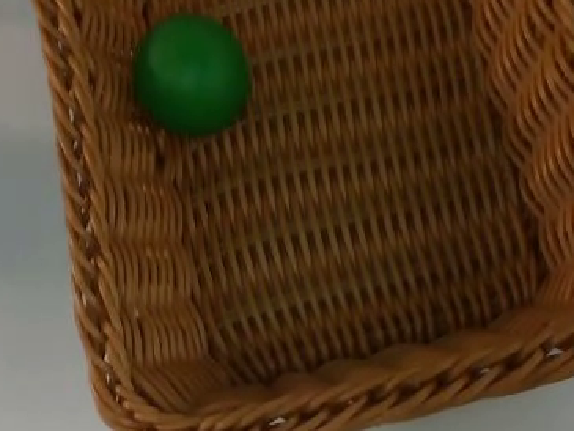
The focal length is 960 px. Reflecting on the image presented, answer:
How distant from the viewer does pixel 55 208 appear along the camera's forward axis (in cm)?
38.7

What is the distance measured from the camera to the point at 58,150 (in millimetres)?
326

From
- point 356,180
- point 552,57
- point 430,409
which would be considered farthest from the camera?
point 356,180

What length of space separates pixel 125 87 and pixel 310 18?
3.25 inches

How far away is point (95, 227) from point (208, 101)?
6.8cm

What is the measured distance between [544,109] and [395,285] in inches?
3.26

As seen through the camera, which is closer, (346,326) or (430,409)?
(430,409)

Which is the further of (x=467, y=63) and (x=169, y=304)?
(x=467, y=63)

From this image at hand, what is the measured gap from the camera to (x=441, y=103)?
38.1cm

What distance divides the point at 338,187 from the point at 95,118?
3.76 inches

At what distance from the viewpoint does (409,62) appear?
386 millimetres

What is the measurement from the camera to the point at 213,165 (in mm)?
376

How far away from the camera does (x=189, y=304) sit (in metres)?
0.355

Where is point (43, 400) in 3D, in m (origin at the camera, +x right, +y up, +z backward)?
(-0.092, -0.070, -0.360)

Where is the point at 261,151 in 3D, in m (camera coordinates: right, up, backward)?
(-0.010, 0.025, -0.377)

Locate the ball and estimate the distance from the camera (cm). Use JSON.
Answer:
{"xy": [192, 71], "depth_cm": 34.8}

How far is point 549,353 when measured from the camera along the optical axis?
0.956 feet

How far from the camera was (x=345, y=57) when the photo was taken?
1.268 ft
